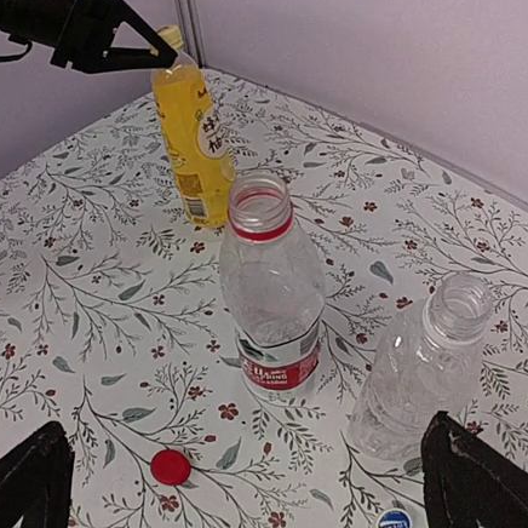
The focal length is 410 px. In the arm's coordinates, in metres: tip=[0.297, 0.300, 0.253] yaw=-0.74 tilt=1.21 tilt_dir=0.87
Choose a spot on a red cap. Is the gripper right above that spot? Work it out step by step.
Red cap: pixel (170, 466)
Spot straight below the gripper: (282, 519)
Gap right in the image ~ -0.089 m
Gap up in the image ~ 0.046 m
Image right, in the arm's axes = (cos(yaw), sin(yaw)) = (cos(-0.74), sin(-0.74)) = (0.738, -0.674)
Image up, in the arm's axes = (-sin(yaw), cos(yaw)) = (0.674, 0.738)
Move = gap right * image right + gap up * image up = -0.089 * (0.738, -0.674) + 0.046 * (0.674, 0.738) = (-0.035, 0.094) m
Target = tip + move = (0.297, 0.300) + (-0.035, 0.094) = (0.262, 0.394) m
Distance to move = sqrt((-0.035)**2 + 0.094**2) = 0.100 m
Lined up (within 0.02 m)? 0.100 >= 0.02, so no
